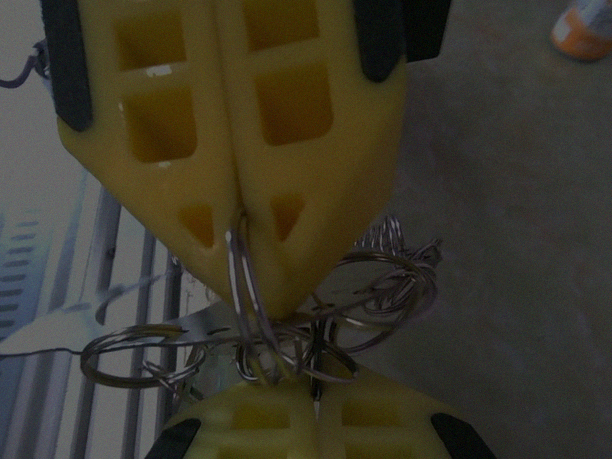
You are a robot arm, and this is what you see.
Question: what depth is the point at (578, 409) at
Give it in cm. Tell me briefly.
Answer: About 21.5 cm from the camera.

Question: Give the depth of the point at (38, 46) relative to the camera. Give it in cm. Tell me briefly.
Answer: Roughly 35.9 cm from the viewpoint.

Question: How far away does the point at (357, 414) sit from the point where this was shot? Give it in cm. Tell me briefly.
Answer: Looks like 7.3 cm.

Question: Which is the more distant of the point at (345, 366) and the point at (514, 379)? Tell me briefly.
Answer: It would be the point at (514, 379).

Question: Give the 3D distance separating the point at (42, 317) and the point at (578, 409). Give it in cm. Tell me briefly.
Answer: Roughly 34.2 cm in a straight line.

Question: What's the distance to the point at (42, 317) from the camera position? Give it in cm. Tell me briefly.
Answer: 24.9 cm.

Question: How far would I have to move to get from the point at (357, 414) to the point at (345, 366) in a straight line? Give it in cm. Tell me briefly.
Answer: Around 1.2 cm.

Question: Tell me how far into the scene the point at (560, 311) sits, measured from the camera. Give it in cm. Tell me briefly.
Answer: 24.0 cm or so.

